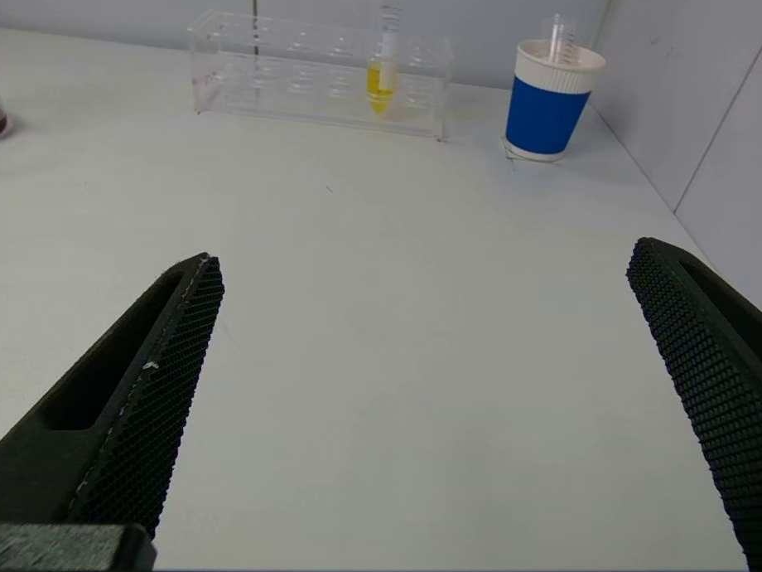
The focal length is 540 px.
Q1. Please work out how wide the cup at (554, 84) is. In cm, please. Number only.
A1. 6

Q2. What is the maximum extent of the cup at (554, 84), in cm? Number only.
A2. 9

